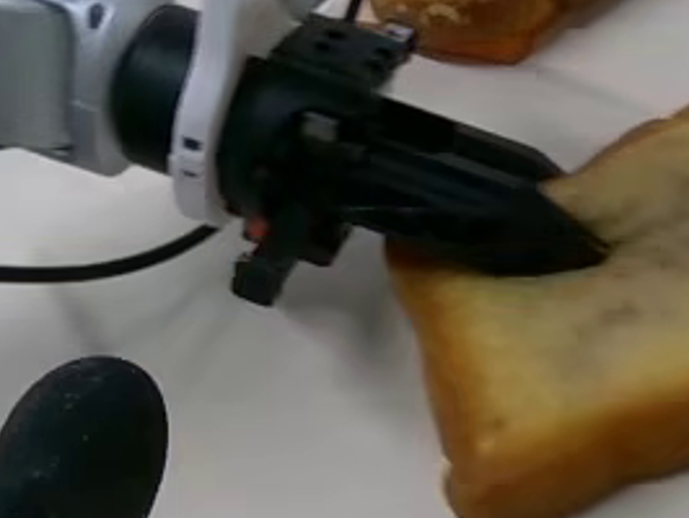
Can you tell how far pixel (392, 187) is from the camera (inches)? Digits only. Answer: 11.0
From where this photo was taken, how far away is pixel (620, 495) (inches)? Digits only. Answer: 9.4
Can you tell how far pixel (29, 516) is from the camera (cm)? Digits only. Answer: 7.4
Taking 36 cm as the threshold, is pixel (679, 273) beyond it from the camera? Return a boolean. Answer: false
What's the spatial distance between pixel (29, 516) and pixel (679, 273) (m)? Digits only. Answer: 0.214
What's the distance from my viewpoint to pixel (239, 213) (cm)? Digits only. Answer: 29.6
